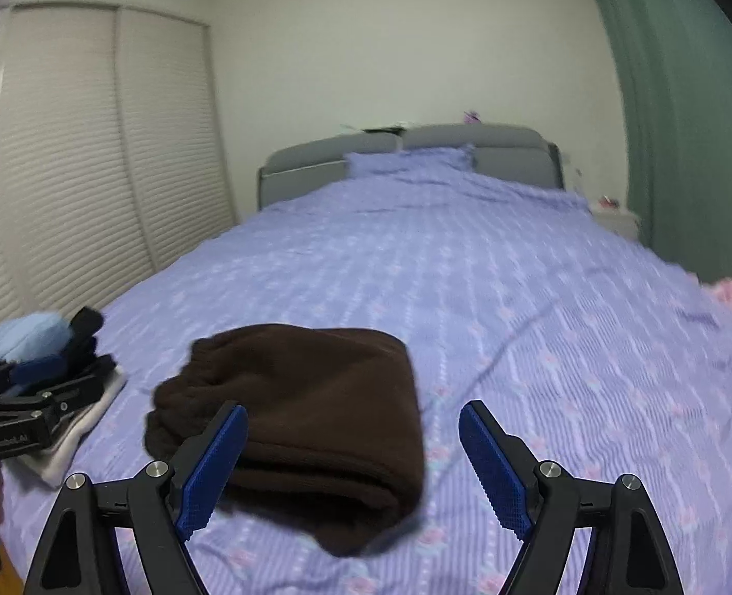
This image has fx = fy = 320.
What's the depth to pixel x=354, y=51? Somewhere near 168 cm.
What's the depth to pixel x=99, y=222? Somewhere near 120 cm.
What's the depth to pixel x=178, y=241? Somewhere near 181 cm.
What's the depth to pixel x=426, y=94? Somewhere near 172 cm.
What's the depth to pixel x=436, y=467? Somewhere near 26 cm.
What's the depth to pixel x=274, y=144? Somewhere near 208 cm.
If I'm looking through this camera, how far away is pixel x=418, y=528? About 21 cm.
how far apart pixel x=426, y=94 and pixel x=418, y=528 Looks like 215 cm.
